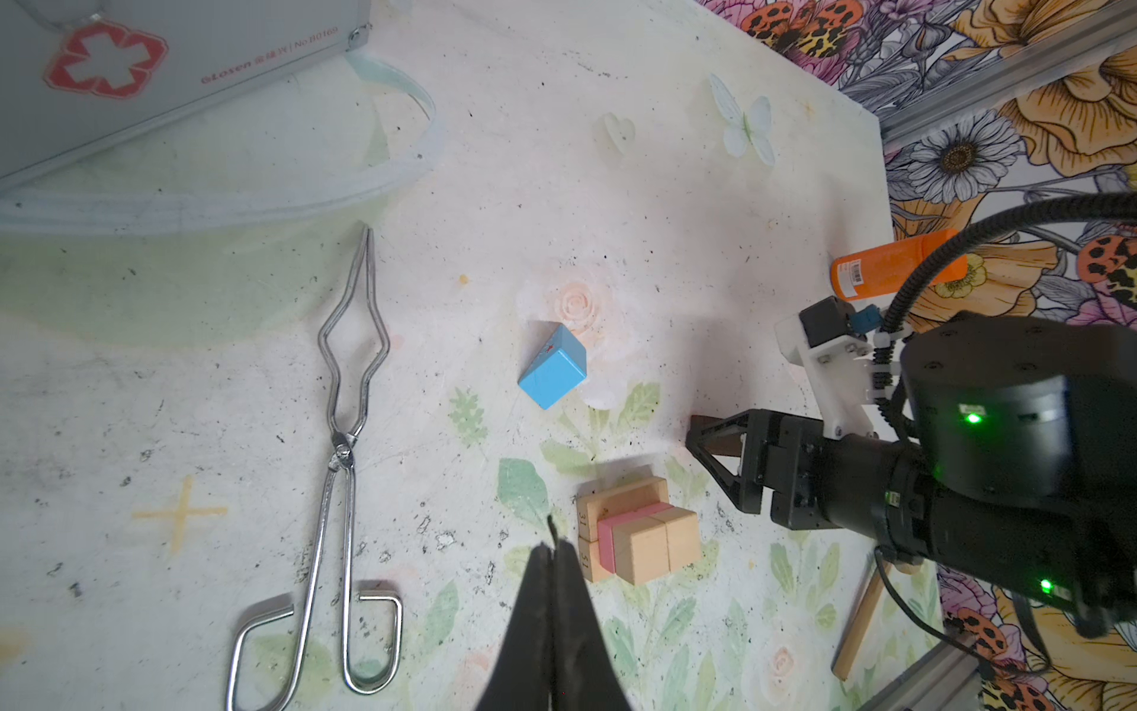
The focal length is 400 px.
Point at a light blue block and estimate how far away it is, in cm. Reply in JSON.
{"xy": [558, 368], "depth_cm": 26.5}
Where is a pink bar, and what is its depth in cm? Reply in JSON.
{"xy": [645, 512], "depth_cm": 28.3}
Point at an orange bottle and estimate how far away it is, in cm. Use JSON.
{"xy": [870, 272], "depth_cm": 45.5}
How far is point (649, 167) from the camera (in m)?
0.359
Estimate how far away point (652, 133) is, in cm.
36.6
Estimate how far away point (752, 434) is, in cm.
27.2
